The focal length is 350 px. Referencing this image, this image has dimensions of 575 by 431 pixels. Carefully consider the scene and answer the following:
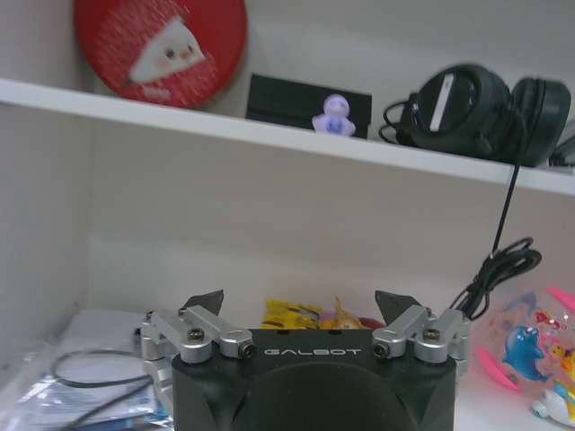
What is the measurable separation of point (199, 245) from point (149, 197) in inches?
4.20

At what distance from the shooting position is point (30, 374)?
398mm

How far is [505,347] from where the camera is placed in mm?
540

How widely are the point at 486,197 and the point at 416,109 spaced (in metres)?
0.287

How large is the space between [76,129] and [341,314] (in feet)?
1.624

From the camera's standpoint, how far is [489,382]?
0.568 m

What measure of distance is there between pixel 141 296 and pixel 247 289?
0.177 m

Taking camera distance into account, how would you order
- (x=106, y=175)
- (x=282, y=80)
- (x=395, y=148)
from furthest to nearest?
1. (x=106, y=175)
2. (x=282, y=80)
3. (x=395, y=148)

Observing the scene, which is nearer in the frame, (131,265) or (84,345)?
(84,345)

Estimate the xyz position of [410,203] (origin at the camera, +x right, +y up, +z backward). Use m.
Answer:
(0.206, 0.024, -0.570)

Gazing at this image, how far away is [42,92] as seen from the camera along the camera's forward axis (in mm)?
287

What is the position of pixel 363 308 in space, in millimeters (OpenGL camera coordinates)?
(139, -156, -609)

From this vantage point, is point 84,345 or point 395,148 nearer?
point 395,148

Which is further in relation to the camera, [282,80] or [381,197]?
[381,197]

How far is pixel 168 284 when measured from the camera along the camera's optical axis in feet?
1.908

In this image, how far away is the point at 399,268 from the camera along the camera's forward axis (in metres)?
0.596

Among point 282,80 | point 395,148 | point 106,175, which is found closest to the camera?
point 395,148

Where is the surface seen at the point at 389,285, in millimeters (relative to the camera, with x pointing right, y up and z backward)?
(182, -114, -602)

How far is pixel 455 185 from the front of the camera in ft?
1.862

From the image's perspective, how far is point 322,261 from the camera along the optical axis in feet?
1.920

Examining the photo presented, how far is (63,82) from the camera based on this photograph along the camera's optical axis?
0.451m

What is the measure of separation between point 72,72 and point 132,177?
0.522ft

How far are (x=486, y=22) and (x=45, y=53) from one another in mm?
599
